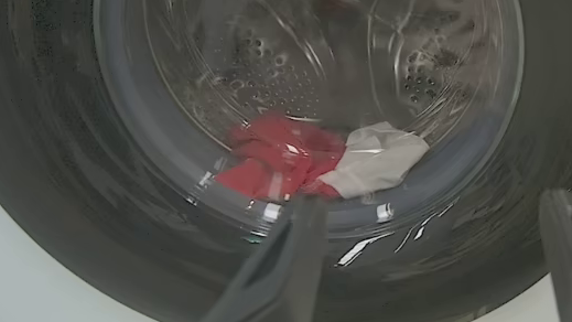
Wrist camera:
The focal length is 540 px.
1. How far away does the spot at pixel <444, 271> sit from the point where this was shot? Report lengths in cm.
It's roughly 40.5 cm from the lens.
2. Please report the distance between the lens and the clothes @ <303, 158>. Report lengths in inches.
It's 19.4 in away.
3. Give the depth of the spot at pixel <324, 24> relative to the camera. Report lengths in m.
It's about 0.436 m away.
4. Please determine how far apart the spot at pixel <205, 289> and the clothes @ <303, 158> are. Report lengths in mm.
Approximately 131 mm.
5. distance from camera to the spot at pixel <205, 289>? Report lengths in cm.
Roughly 44.8 cm from the viewpoint.
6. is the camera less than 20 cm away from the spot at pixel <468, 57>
no
